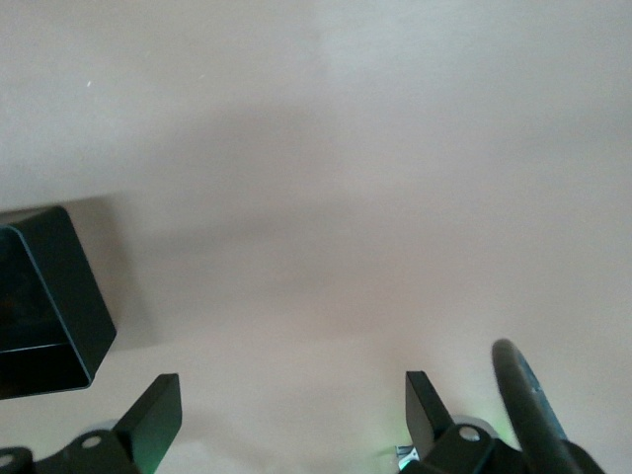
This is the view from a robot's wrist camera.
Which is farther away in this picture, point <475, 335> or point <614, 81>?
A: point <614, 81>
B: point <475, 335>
B
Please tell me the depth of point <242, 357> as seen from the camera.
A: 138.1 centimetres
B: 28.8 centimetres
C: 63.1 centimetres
C
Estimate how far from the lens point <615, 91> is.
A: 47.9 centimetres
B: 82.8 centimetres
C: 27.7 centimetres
A
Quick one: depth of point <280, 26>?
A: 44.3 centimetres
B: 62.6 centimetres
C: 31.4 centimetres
A
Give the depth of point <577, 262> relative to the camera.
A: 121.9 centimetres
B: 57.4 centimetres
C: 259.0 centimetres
B
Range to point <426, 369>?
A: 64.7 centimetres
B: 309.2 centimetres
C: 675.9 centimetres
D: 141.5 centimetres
A
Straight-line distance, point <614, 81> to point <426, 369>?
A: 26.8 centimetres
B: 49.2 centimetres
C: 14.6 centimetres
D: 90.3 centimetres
B
